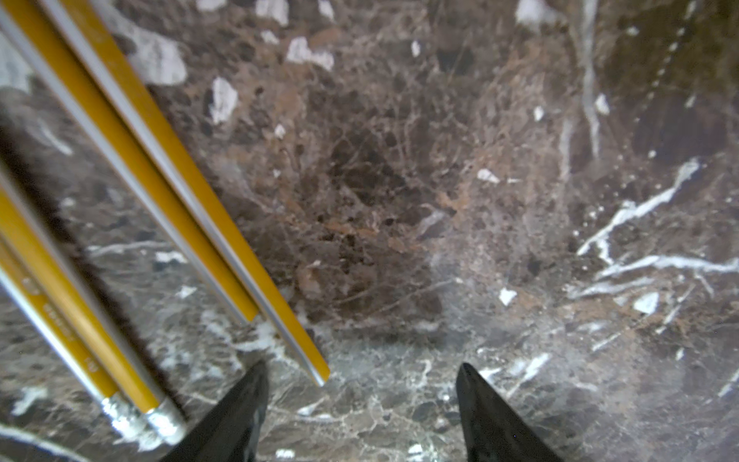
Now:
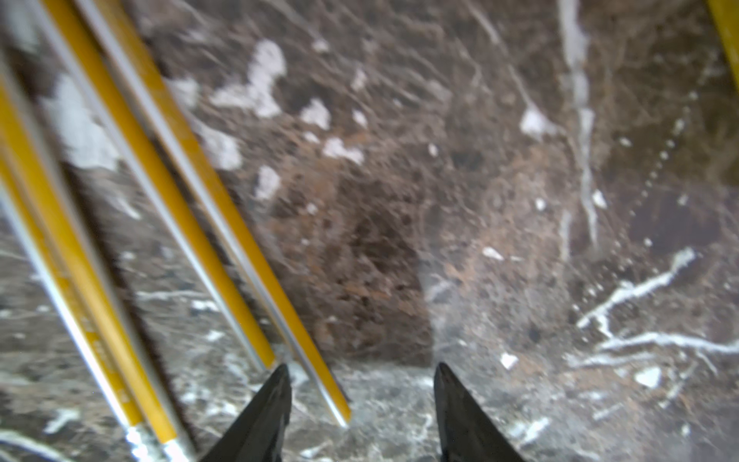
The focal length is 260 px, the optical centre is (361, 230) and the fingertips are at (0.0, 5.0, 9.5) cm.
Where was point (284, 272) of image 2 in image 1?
[255, 212]
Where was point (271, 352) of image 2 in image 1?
[252, 305]
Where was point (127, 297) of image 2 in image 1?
[76, 253]
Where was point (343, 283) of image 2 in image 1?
[324, 221]
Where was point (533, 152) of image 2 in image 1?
[530, 47]
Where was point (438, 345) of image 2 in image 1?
[433, 284]
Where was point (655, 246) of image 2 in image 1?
[659, 158]
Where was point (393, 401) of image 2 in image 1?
[390, 349]
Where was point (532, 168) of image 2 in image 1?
[529, 68]
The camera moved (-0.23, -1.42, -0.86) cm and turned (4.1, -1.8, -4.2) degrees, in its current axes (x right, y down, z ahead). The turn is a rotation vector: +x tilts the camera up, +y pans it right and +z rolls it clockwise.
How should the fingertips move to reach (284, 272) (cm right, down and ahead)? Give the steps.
Same point in image 1: (255, 212)
Lens distortion: small
With the camera's turn undone = (255, 212) rotated by (-4.1, 1.8, 4.2) degrees = (266, 223)
Disparity in y = 223 - 272 = -49 px
Pixels from centre = 223 - 230 = -7 px
Depth = (focal length * move down - pixels from centre * move ahead) / disparity = (260 * (-1.42) - (-7) * (-0.86)) / (-49) = (-369.2 - 6.02) / (-49) = -375.22 / (-49) = 7.7 cm
Right of the camera = (x - centre x) * depth / focal length = (284 - 361) * 7.7 / 260 = -2.3 cm
Down from the camera = (y - centre y) * depth / focal length = (272 - 230) * 7.7 / 260 = 1.2 cm
Offset = (right, down, depth) - fingertips = (-2.3, 1.2, 7.7) - (0.0, 5.0, 9.5) = (-2.3, -3.8, -1.8) cm
Would the fingertips close on that exact spot? no
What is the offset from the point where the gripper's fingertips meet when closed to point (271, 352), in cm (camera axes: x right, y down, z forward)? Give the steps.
Same point in image 1: (252, 305)
Lens distortion: small, but non-square pixels can throw off triangulation
Depth ~ 9.1 cm
Right of the camera ~ -3.1 cm
Down from the camera ~ 4.0 cm
Offset = (right, down, depth) - fingertips = (-3.1, 4.0, 9.1) - (0.0, 5.0, 9.5) = (-3.1, -1.0, -0.4) cm
Would the fingertips close on that exact spot? maybe
